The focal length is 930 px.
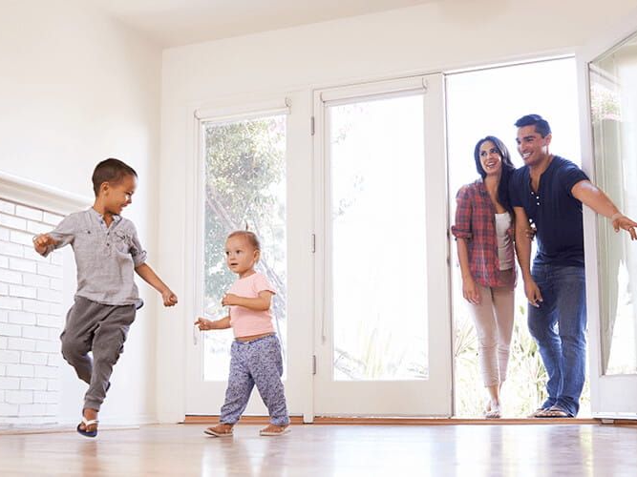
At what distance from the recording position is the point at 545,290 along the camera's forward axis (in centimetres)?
502

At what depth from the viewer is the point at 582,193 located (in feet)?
14.5

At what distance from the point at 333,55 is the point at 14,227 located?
2.17 m

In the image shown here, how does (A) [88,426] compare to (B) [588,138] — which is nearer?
(A) [88,426]

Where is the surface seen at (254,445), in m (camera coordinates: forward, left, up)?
(2.67, 0.18, -0.60)

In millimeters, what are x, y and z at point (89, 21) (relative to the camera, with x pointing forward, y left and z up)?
(5348, 1317, 1249)

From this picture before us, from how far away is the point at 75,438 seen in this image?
3.57 metres

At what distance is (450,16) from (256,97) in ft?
4.23

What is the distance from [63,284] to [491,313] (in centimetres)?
236

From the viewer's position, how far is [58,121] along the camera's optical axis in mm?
4977

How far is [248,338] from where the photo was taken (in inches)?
141

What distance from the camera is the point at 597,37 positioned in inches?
180

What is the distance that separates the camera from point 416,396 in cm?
512

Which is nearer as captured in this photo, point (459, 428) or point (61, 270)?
point (459, 428)

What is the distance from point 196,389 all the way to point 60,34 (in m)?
2.21

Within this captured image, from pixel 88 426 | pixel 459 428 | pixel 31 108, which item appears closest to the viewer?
pixel 88 426

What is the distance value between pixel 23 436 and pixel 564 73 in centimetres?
506

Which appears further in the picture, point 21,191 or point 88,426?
point 21,191

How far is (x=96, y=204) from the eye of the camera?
12.3 ft

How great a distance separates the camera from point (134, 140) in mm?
5702

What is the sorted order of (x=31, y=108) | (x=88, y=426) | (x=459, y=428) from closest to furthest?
(x=88, y=426) < (x=459, y=428) < (x=31, y=108)

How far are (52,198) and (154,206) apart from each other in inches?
47.3

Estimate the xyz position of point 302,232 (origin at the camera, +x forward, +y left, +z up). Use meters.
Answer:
(5.53, 0.10, 0.04)
